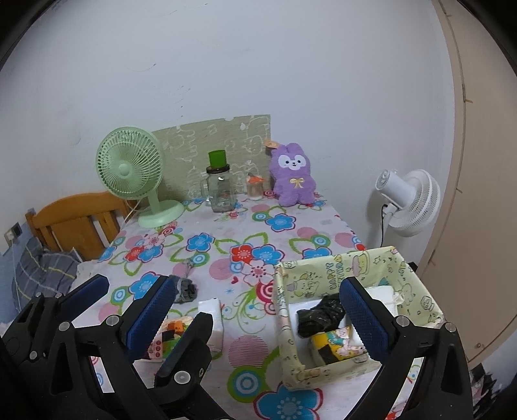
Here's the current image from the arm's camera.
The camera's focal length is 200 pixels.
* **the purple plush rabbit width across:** 13 cm
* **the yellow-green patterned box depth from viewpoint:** 27 cm
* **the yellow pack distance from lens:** 20 cm
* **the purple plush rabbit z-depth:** 60 cm
